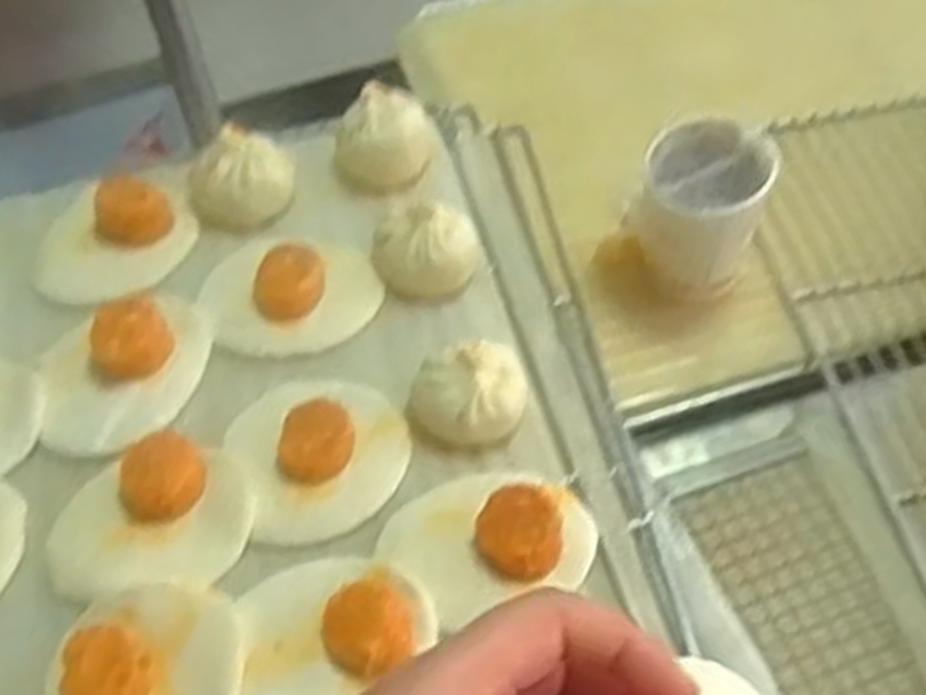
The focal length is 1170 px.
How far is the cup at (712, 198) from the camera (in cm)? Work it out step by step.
Edge pixels: (732, 118), (667, 294)
Real size ≈ 10.9 cm
Size in the image = √((732 − 667)² + (294 − 118)²) = 188 px
Distance from the camera = focal length × real size ÷ size in the image = 1170 × 10.9 ÷ 188 = 67.8 cm
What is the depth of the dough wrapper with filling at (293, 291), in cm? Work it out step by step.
Edge pixels: (199, 304), (384, 288)
Real size ≈ 10.0 cm
Size in the image = √((384 − 199)² + (304 − 288)²) = 186 px
Distance from the camera = focal length × real size ÷ size in the image = 1170 × 10.0 ÷ 186 = 62.9 cm
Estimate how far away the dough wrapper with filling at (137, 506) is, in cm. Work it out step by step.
Edge pixels: (50, 529), (253, 528)
Real size ≈ 9.7 cm
Size in the image = √((253 − 50)² + (529 − 528)²) = 203 px
Distance from the camera = focal length × real size ÷ size in the image = 1170 × 9.7 ÷ 203 = 55.9 cm
